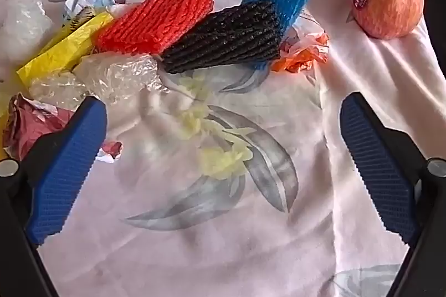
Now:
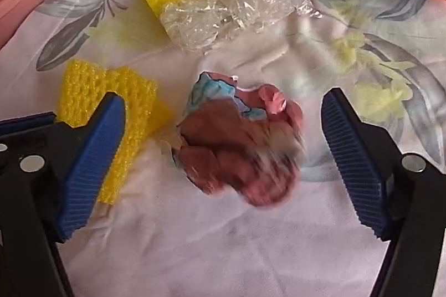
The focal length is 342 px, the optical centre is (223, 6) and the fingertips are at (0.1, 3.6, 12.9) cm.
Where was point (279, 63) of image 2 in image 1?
[131, 133]
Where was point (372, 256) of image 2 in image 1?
[227, 290]
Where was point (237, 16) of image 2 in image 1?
[93, 92]
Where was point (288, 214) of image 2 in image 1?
[145, 258]
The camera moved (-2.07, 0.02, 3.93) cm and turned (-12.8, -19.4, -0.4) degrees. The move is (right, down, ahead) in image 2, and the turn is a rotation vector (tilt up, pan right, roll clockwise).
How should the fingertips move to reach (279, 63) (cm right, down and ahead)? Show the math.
Match in image 1: (131, 133)
Lens distortion: too large to triangulate
Depth ≈ 22.0 cm
Right of the camera = (x - centre x) × depth / focal length = (279 - 223) × 22.0 / 342 = 3.6 cm
Down from the camera = (y - centre y) × depth / focal length = (63 - 6) × 22.0 / 342 = 3.7 cm
Offset = (right, down, depth) - fingertips = (3.6, 3.7, 22.0) - (0.1, 3.6, 12.9) = (3.5, 0.1, 9.1) cm
If I closed now, would that point be between the fingertips? no
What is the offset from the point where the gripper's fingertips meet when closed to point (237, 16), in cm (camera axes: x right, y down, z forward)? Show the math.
Match in image 1: (93, 92)
Lens distortion: too large to triangulate
Depth ≈ 22.1 cm
Right of the camera = (x - centre x) × depth / focal length = (237 - 223) × 22.1 / 342 = 0.9 cm
Down from the camera = (y - centre y) × depth / focal length = (16 - 6) × 22.1 / 342 = 0.6 cm
Offset = (right, down, depth) - fingertips = (0.9, 0.6, 22.1) - (0.1, 3.6, 12.9) = (0.8, -3.0, 9.2) cm
If I closed now, would that point be between the fingertips? no
